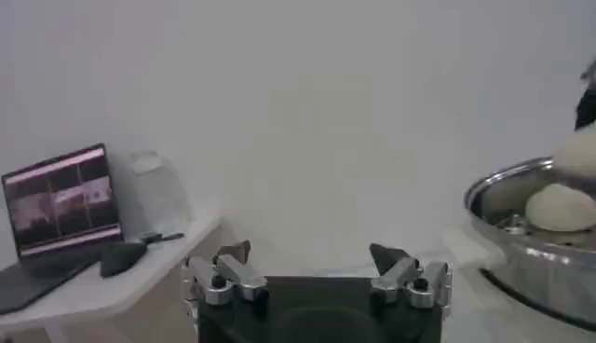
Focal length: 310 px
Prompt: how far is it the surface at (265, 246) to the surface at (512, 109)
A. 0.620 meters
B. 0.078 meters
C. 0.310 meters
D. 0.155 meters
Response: A

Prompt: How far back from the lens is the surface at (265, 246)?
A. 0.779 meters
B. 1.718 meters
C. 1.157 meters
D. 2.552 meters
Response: A

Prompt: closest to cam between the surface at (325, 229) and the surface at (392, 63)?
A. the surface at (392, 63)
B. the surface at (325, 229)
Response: A

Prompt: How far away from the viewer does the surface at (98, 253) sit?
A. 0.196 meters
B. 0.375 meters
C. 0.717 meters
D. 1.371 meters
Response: C

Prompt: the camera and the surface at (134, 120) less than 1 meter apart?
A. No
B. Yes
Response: B

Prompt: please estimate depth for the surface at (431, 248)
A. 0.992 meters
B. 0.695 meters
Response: B

